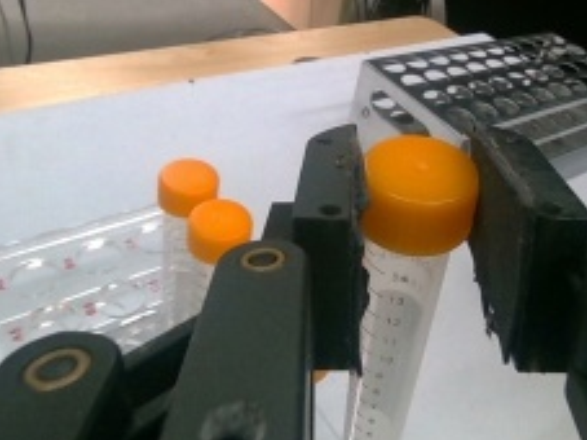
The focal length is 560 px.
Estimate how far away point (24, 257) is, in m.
0.214
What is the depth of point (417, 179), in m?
0.099
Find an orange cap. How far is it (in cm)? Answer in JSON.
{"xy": [422, 174], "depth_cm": 10.1}
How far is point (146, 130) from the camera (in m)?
0.413
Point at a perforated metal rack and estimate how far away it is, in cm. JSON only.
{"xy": [526, 84], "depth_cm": 43.4}
